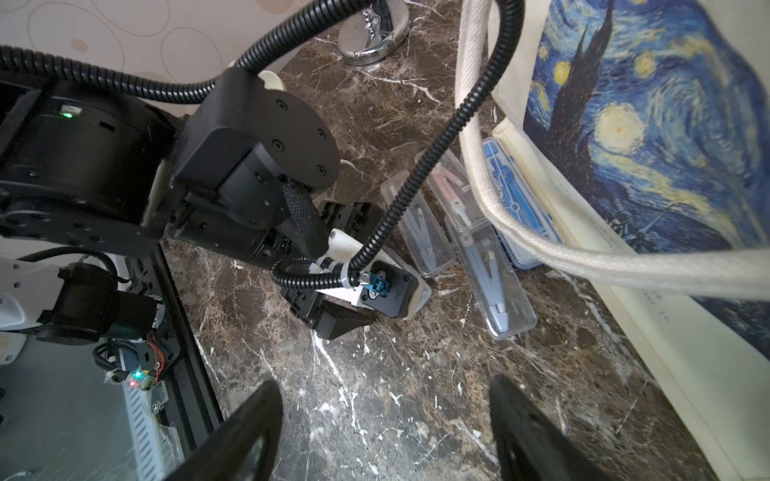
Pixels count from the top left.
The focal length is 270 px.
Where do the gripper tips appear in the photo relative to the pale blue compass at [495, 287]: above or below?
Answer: Below.
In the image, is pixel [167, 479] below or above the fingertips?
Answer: Below.
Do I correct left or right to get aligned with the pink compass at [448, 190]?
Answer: Right.
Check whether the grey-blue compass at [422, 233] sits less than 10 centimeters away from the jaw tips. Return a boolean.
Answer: False
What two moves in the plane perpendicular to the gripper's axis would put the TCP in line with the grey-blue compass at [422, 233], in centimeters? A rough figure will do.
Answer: Right by 4 centimeters, down by 5 centimeters.
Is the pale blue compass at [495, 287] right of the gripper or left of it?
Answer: Right.
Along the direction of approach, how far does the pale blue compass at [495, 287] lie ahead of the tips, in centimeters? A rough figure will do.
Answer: ~16 centimeters.
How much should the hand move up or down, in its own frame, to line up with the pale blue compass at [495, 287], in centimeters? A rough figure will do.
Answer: Down by 7 centimeters.
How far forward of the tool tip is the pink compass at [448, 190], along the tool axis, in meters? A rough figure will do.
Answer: ~0.24 meters.
